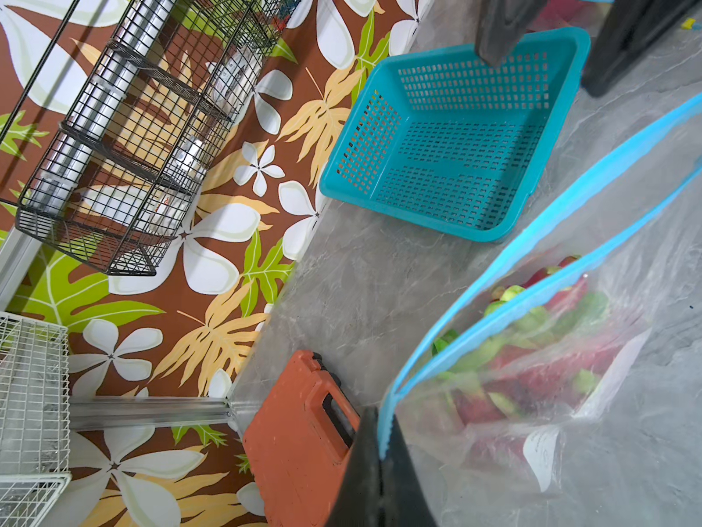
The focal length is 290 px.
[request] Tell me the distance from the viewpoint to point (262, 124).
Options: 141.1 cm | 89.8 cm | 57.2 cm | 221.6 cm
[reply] 57.2 cm
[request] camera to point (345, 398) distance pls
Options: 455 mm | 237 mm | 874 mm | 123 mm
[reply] 455 mm
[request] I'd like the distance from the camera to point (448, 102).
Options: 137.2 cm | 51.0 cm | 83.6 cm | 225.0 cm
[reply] 51.0 cm
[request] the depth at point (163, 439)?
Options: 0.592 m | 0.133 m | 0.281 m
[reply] 0.592 m
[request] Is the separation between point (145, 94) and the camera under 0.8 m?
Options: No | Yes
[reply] Yes
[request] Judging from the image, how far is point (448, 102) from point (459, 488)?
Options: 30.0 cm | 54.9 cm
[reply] 54.9 cm
